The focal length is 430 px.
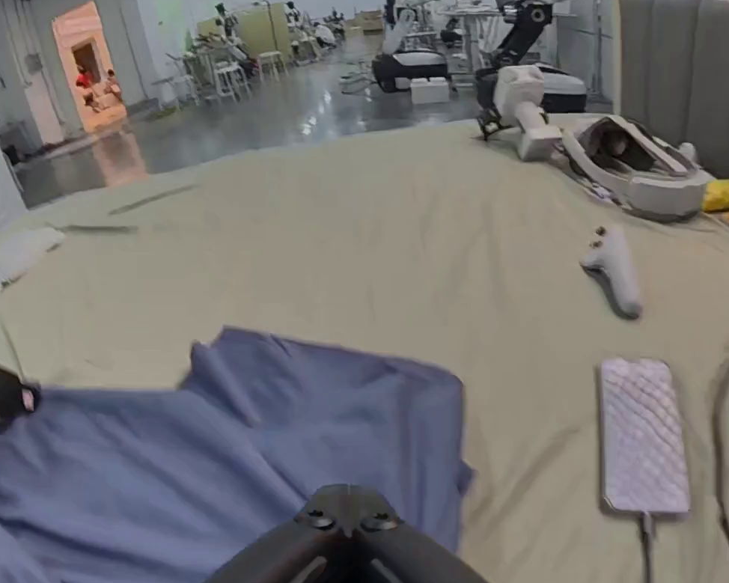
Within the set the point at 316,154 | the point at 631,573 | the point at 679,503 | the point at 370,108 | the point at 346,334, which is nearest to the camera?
the point at 631,573

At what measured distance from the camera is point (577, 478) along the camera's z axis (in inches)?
10.86

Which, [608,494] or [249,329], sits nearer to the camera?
[608,494]

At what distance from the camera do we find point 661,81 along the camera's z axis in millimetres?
717

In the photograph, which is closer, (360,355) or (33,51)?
(360,355)

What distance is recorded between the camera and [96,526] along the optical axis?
0.879 feet

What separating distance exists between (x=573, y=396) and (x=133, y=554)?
1.255ft

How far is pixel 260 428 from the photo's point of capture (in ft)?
1.12

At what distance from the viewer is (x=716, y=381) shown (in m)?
0.31

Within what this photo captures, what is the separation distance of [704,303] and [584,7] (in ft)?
12.03

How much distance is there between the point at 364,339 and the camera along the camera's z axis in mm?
432

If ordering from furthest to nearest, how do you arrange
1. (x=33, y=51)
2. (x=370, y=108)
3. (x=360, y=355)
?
(x=33, y=51) > (x=370, y=108) > (x=360, y=355)

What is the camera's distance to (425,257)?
0.54m

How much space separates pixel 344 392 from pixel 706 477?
31.8 cm

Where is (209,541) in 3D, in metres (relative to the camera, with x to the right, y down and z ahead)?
(-0.114, 0.184, 0.264)

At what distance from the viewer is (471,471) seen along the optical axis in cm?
28.9

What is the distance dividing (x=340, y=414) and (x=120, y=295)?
42.9cm

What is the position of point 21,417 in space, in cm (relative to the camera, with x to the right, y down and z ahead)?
(-39.7, 14.3, 37.2)

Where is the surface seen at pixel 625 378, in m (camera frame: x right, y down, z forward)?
(0.236, 0.077, 0.333)

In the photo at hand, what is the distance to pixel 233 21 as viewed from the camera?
5.93 meters

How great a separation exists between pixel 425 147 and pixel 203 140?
3274 millimetres

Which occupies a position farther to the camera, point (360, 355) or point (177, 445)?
point (360, 355)

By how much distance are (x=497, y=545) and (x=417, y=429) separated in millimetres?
106
